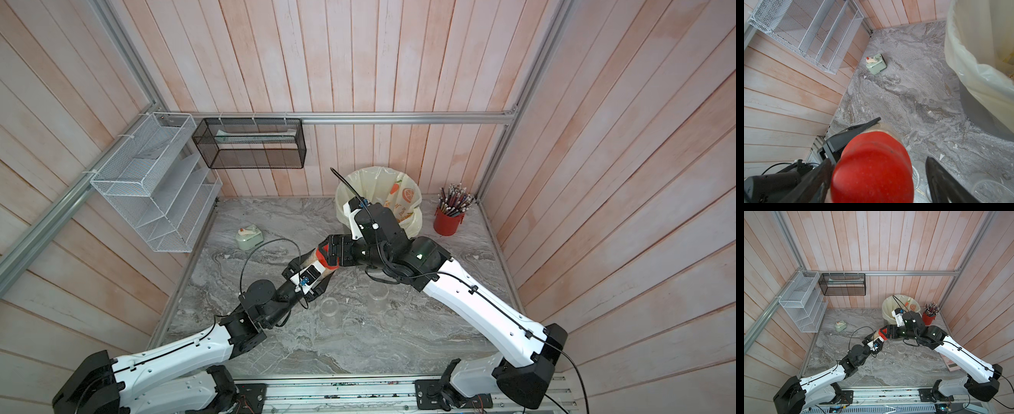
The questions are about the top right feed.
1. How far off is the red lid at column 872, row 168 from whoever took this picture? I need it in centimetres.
7.3 centimetres
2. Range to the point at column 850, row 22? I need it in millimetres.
589 millimetres
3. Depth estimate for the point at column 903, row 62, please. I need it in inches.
20.6 inches
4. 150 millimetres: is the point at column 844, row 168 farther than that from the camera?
No
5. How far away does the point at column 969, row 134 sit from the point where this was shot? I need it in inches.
12.6 inches
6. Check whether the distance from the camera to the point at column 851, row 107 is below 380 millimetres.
No
